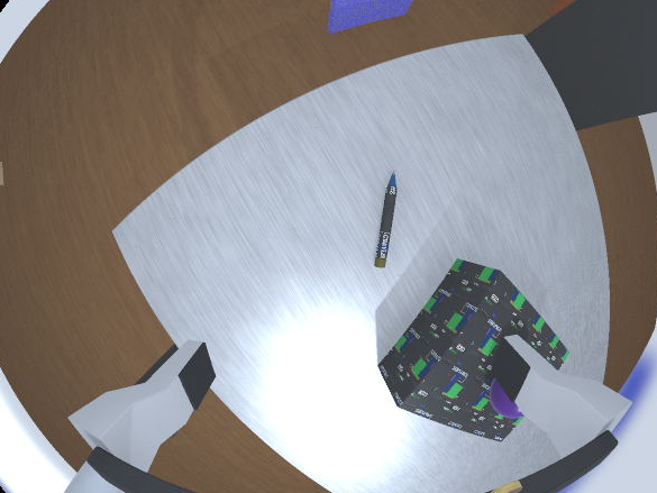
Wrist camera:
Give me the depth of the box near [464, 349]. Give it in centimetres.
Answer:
19.3
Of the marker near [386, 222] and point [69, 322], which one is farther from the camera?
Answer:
point [69, 322]
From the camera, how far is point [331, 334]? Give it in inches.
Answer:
10.3
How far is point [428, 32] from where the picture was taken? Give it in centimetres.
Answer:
105.8
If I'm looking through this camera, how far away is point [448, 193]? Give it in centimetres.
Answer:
25.7
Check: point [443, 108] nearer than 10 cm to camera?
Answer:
no
